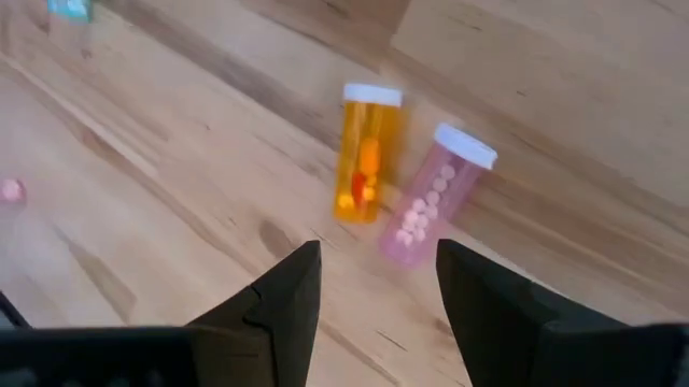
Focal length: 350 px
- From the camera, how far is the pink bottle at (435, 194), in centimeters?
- Around 16.3 cm.
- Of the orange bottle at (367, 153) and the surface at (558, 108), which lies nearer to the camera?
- The surface at (558, 108).
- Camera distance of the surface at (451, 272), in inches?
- Around 3.7 in.
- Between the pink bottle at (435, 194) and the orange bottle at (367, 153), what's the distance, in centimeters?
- Around 3.7 cm.
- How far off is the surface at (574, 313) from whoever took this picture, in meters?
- Around 0.062 m.
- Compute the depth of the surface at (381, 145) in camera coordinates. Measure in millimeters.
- Around 170 mm.
